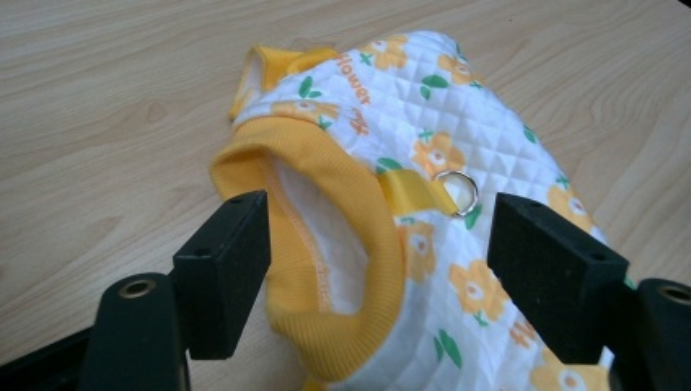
Hey, which is nearer the camera, the surface at (316, 303) or the surface at (592, 166)?
=> The surface at (316, 303)
depth from camera for the quilted flowered garment located at (457, 147)
=> 183 mm
please estimate depth for the small quilted white garment located at (424, 155)
=> 190 mm
If I'm looking through this camera, how far away is the surface at (481, 305)?
=> 151 mm
Which is the more faraway one, the surface at (320, 142) or the surface at (437, 316)?
=> The surface at (320, 142)
